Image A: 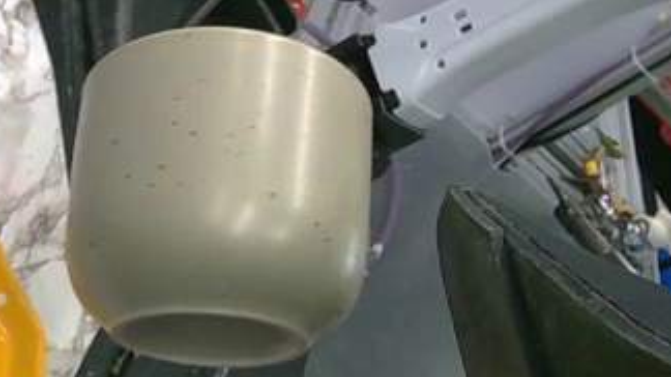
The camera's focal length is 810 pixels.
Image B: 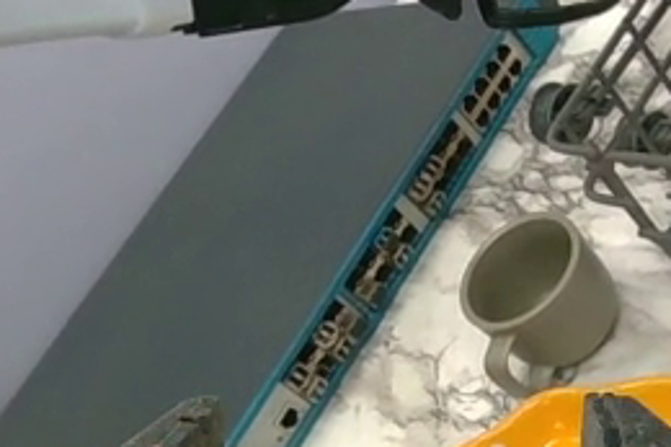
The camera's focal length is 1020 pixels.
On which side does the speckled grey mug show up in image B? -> Right
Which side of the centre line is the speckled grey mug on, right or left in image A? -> Left
